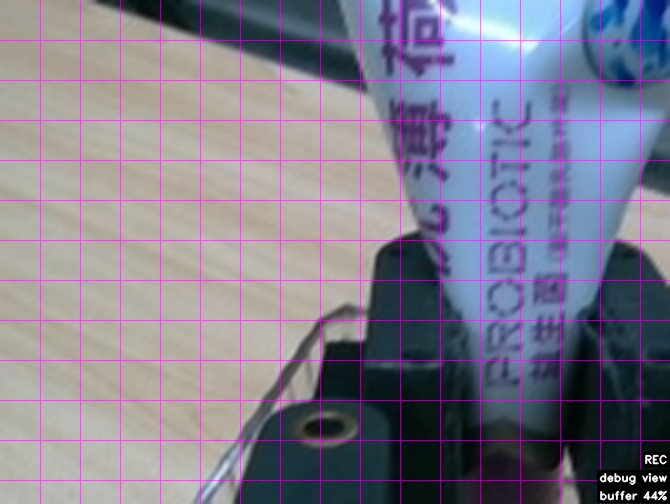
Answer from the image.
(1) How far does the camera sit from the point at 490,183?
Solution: About 8.0 cm from the camera.
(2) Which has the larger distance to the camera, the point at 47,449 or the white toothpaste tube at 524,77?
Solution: The point at 47,449 is deeper.
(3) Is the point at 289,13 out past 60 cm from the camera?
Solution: yes
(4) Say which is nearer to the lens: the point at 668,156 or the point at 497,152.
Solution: The point at 497,152, I think.
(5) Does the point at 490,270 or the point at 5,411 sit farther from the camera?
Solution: The more distant is the point at 5,411.
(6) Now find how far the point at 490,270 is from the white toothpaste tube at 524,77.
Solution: Straight line: 2.0 cm.
